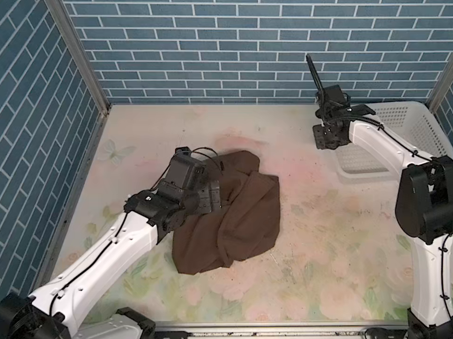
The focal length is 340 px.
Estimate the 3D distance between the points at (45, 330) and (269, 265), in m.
0.57
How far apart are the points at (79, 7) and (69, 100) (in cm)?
27.8
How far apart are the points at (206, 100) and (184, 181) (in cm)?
66.7
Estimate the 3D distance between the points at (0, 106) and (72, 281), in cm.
52.2
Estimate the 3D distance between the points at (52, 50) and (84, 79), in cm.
18.2
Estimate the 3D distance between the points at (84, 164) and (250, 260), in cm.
64.7
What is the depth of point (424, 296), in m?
0.64
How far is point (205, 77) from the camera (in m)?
1.18
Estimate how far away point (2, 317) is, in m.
0.40
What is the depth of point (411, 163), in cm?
58.9
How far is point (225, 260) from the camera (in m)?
0.83
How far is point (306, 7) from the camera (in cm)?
97.8
